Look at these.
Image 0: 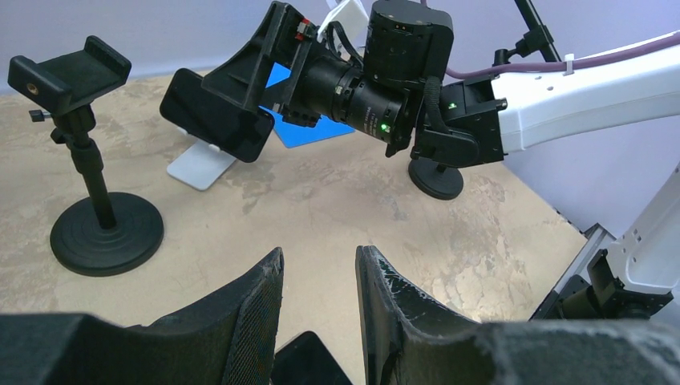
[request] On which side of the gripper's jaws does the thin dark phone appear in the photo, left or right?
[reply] left
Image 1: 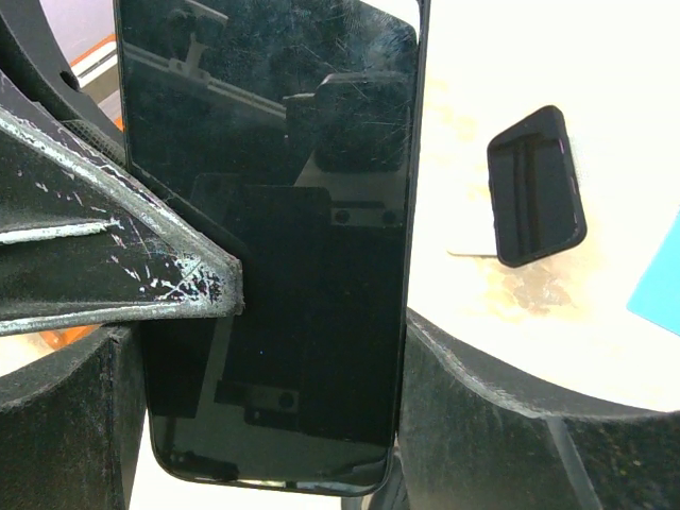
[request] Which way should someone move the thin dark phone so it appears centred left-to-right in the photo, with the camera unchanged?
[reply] left
